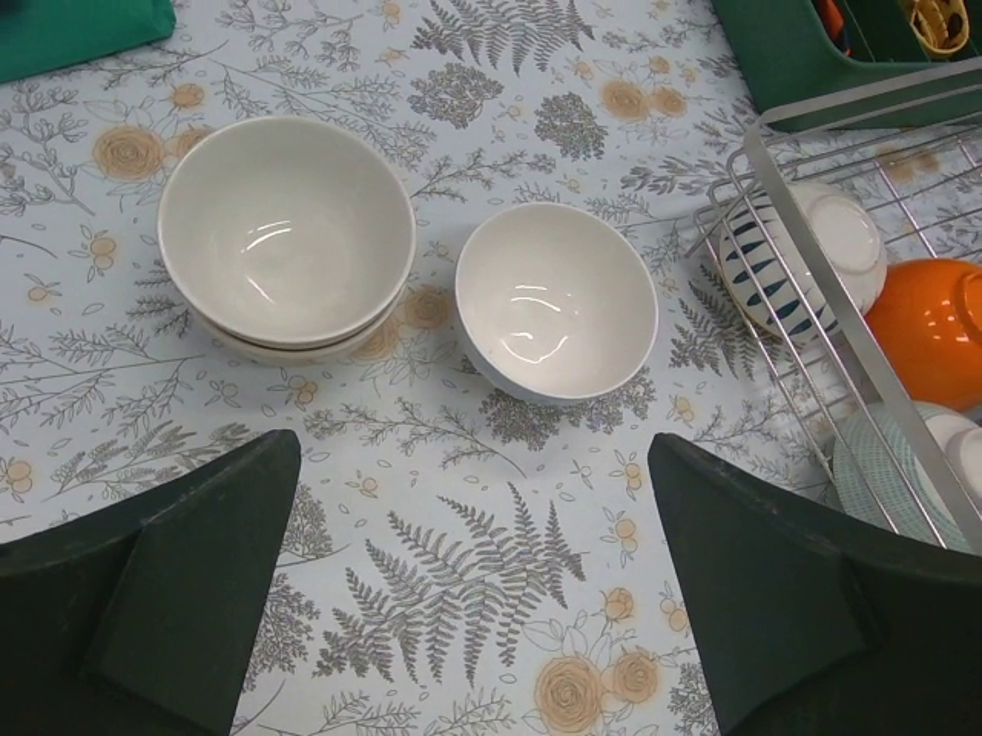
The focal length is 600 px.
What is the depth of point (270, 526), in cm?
13.2
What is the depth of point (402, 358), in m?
0.365
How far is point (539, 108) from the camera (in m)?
0.452
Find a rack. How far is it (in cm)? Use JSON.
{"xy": [925, 213], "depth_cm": 52.0}
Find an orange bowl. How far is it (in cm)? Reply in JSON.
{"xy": [925, 318], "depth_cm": 38.7}
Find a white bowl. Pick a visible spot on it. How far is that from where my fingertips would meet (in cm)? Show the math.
Where the fingertips would meet: pixel (473, 446), depth ≈ 14.9 cm
White bowl: pixel (287, 223), depth ≈ 31.9 cm
Ahead = object depth - fingertip depth = 31.9 - 14.9 = 17.0 cm
Right of the fingertips ≈ -10.0 cm
Down from the fingertips ≈ -9.8 cm
Total distance = √(ahead² + right² + down²) = √(17.0² + (-10.0)² + (-9.8)²) = 22.0 cm
